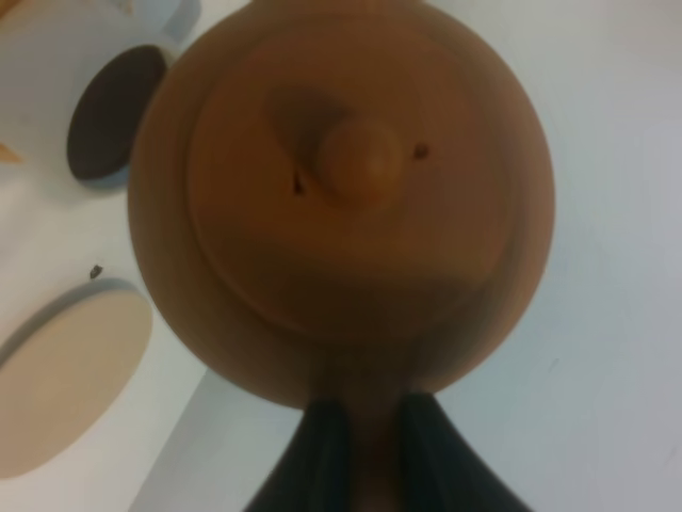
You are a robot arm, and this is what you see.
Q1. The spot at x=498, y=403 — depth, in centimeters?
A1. 47.6 cm

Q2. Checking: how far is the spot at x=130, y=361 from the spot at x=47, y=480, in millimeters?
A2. 91 mm

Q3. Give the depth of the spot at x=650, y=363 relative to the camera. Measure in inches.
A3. 17.5 in

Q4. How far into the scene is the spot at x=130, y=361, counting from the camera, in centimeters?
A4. 33.6 cm

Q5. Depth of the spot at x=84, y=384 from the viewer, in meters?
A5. 0.311 m

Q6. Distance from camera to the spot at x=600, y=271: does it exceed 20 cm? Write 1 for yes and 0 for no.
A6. 1

